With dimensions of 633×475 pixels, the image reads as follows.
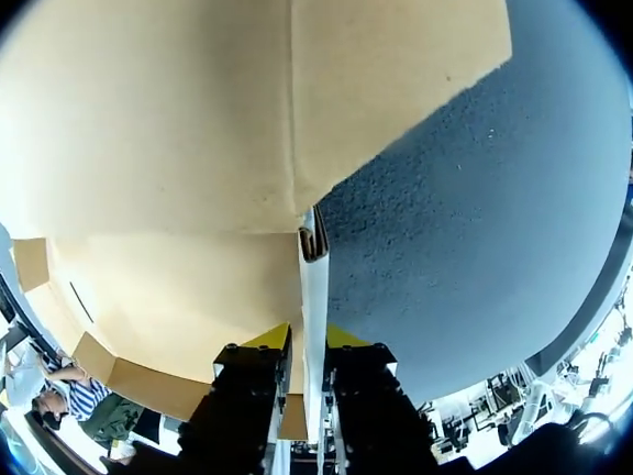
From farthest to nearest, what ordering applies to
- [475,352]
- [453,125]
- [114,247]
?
[475,352], [114,247], [453,125]

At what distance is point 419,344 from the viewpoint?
13.6 cm

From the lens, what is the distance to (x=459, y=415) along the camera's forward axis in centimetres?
168.3

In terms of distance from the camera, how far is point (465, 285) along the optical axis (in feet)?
0.359

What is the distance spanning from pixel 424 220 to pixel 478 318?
0.104 metres

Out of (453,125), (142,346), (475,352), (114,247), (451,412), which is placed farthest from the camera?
(451,412)

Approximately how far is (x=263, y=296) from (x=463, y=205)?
100 millimetres

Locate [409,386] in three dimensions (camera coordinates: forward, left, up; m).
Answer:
(0.178, -0.092, -0.144)

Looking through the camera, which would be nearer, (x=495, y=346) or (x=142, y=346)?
(x=142, y=346)

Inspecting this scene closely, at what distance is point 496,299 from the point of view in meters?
0.119

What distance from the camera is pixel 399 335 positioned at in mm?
128

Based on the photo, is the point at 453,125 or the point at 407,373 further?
the point at 407,373

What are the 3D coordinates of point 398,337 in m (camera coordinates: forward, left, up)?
(0.129, -0.052, -0.062)

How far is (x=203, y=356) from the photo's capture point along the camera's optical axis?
12.2 centimetres

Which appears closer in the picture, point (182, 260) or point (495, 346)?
point (182, 260)

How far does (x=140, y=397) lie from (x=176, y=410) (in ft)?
0.123

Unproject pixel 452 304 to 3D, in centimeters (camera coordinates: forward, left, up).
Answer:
(11.7, -8.1, -3.9)

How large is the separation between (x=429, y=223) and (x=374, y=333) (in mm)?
73

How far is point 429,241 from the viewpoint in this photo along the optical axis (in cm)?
9.4

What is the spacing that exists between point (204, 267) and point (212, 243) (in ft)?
0.047

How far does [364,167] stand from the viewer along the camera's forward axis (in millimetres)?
78

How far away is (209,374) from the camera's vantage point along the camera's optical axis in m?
0.129

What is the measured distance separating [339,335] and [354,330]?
0.114 feet
